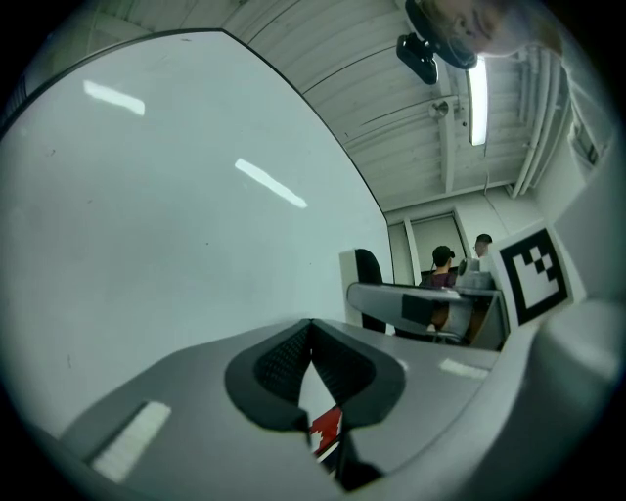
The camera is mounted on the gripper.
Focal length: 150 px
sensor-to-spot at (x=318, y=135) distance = 12.9 in.
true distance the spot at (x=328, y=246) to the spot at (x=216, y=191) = 7.9 in.
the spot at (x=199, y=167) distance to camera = 4.4 in.
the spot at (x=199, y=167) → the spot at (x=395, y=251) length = 90.8 in.
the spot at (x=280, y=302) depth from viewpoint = 6.8 in.
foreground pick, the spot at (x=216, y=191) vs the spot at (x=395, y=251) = The spot at (x=216, y=191).
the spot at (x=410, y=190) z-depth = 71.4 in.
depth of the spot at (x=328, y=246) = 10.9 in.
